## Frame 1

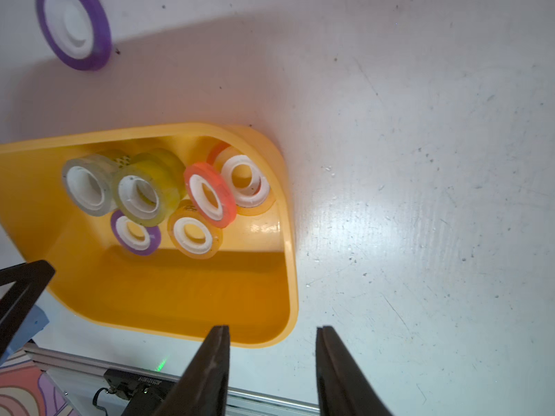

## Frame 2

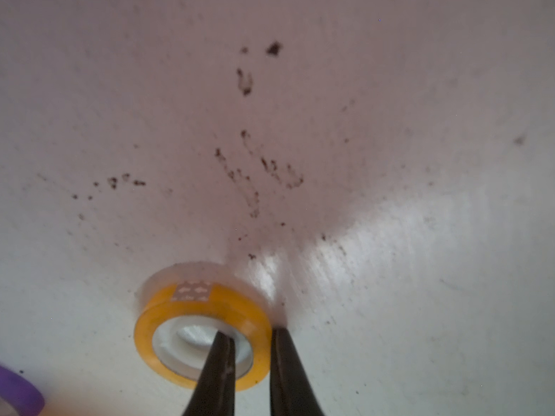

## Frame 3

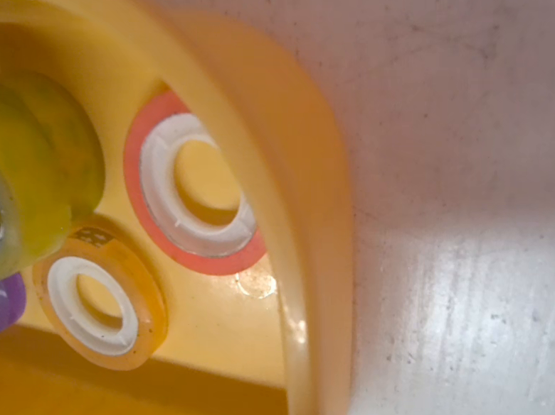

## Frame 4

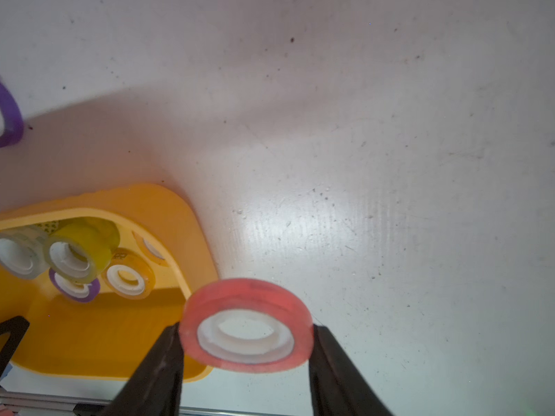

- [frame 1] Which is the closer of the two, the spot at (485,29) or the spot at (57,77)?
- The spot at (485,29).
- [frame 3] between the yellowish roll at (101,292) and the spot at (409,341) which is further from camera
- The yellowish roll at (101,292).
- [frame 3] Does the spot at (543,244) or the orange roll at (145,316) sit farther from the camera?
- The orange roll at (145,316).
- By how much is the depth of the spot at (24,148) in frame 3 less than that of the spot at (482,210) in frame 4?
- 2.4 centimeters.
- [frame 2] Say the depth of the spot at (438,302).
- About 8.6 centimeters.
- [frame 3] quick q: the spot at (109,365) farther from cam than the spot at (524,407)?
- Yes.
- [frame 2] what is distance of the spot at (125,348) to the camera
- About 10.3 centimeters.
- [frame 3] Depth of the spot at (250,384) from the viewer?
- About 17.7 centimeters.
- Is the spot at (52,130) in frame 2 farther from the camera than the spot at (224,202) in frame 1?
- No.
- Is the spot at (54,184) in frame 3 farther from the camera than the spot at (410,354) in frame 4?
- No.
